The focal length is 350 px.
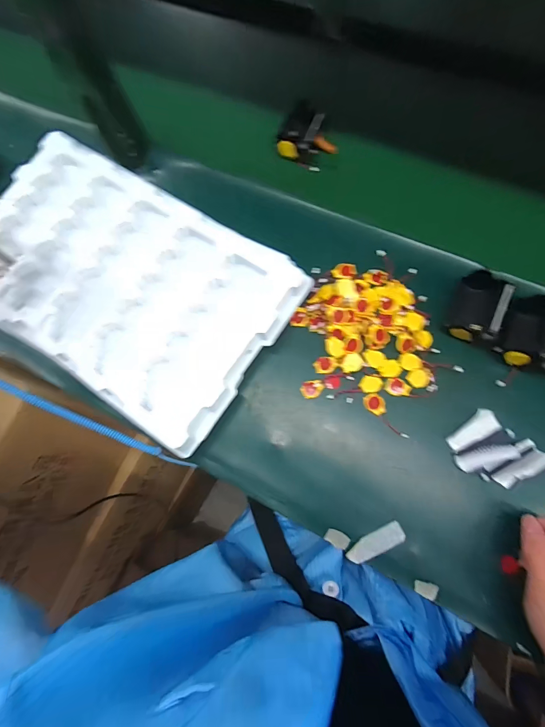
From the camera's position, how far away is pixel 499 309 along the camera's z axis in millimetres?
371

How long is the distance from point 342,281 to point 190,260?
18.6cm

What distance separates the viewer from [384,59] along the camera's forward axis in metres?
0.891

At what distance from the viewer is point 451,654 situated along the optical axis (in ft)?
1.475

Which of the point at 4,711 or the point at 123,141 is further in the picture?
the point at 123,141

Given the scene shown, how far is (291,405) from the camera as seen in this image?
41.1 centimetres

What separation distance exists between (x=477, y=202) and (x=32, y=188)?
664 millimetres

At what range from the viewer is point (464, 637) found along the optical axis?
0.458 metres

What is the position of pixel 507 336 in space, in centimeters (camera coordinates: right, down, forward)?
(25.2, -2.7, 36.9)

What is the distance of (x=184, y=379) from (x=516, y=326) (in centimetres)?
36.7

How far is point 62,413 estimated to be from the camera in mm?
386

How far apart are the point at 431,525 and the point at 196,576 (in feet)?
0.791

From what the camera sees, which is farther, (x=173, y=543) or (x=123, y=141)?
(x=173, y=543)

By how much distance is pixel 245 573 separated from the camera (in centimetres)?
38.4

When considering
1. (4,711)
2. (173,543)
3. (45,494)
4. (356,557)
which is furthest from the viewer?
(173,543)

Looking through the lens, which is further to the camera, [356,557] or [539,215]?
[539,215]

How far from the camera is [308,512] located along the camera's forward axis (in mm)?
374

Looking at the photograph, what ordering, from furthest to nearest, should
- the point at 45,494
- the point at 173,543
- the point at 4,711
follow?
the point at 173,543 → the point at 45,494 → the point at 4,711

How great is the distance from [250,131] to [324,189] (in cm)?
19.4

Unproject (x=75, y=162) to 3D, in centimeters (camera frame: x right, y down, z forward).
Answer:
(-26.3, -26.5, 49.7)

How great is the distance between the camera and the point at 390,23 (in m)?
0.840

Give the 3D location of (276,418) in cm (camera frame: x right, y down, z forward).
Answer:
(0.6, 6.7, 41.0)

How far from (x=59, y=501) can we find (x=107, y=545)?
23.6 cm
